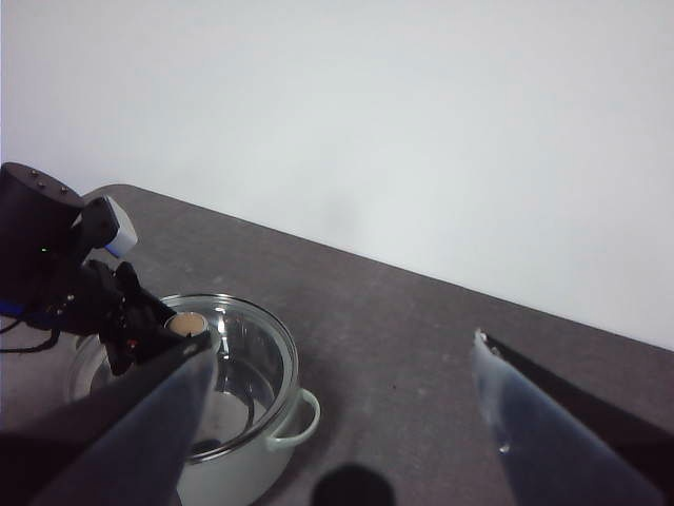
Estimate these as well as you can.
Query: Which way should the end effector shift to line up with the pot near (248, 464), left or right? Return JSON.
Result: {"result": "left"}
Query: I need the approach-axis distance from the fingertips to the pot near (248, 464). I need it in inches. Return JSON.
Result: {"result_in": 9.7}
